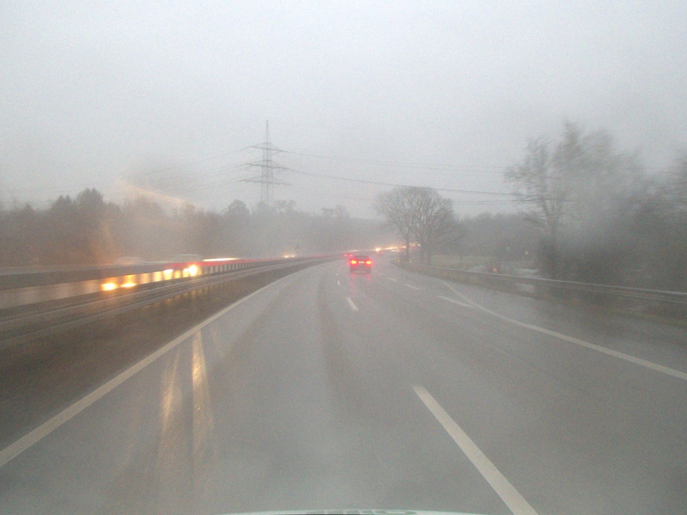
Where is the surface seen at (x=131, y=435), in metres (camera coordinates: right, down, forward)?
(-1.82, 1.46, 5.91)

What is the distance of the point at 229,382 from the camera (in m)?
8.27

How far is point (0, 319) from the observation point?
8.68 m

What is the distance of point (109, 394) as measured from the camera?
7.57 meters

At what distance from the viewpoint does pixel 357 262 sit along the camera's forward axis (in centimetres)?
6146

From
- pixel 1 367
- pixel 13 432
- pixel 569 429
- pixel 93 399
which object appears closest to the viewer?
pixel 13 432

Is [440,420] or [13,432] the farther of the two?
[440,420]

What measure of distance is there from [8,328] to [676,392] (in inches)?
308

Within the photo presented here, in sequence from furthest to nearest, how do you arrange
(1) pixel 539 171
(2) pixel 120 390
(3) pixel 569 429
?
1. (1) pixel 539 171
2. (2) pixel 120 390
3. (3) pixel 569 429

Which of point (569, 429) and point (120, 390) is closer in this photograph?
point (569, 429)

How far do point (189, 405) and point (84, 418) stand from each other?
0.99 meters

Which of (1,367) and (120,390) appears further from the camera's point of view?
(1,367)

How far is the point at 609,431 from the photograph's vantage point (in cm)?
632

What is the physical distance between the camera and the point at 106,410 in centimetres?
682

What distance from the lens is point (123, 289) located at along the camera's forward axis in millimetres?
14004

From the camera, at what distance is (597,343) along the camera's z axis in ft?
43.1

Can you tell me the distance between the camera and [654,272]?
1186 inches

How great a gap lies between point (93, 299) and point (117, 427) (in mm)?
6197

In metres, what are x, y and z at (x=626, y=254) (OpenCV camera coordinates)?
(12.53, -0.12, 31.06)

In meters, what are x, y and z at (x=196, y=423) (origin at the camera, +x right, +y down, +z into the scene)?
(-1.35, 1.45, 6.33)

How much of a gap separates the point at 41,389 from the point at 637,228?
2912 cm

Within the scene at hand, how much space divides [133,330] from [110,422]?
7.30m

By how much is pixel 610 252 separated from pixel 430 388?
25824mm
